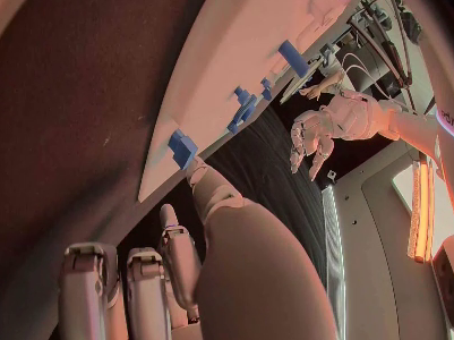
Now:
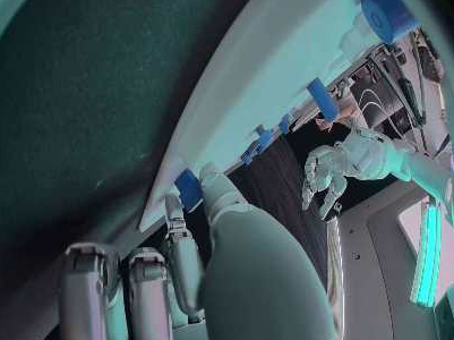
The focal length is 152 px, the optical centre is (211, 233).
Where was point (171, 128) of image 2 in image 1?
[160, 95]
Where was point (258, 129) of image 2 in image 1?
[237, 91]
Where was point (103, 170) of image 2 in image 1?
[107, 132]
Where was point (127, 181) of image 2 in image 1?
[125, 146]
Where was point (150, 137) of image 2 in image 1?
[143, 103]
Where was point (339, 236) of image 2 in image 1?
[334, 203]
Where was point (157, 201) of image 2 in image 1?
[152, 169]
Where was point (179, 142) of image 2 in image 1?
[167, 106]
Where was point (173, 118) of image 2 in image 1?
[161, 86]
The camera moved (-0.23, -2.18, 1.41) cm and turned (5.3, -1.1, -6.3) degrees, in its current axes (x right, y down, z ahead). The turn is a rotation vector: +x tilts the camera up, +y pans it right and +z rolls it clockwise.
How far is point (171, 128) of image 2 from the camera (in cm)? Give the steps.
Match in image 1: (160, 95)
Lens distortion: too large to triangulate
Depth ≈ 7.5 cm
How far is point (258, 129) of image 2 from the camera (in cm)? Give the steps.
Match in image 1: (237, 91)
Lens distortion: too large to triangulate
Depth ≈ 11.8 cm
